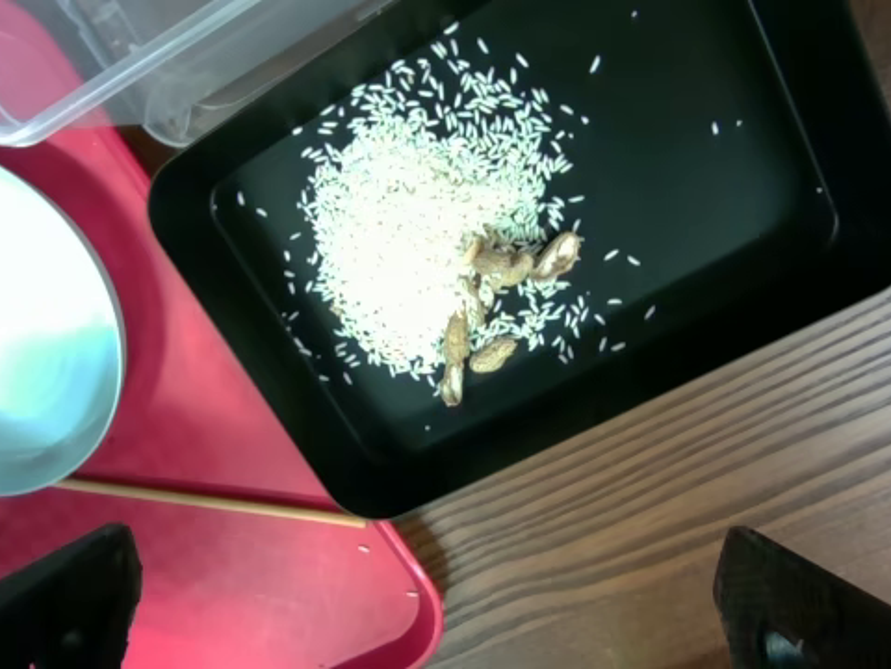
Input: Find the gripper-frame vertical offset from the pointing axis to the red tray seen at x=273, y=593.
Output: Down: 8.5 in
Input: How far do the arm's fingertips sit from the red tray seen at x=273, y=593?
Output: 11.7 in
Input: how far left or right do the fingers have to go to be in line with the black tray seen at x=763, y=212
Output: Right: 5.8 in
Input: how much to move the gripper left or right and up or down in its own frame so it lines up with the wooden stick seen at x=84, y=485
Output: Left: 7.7 in, down: 5.9 in
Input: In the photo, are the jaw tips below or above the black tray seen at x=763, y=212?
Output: Below
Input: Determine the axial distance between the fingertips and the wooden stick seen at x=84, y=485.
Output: 7.9 in
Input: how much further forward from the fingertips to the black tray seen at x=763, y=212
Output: 7.6 in
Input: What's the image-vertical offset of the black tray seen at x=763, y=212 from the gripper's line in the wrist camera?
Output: Up: 0.4 in
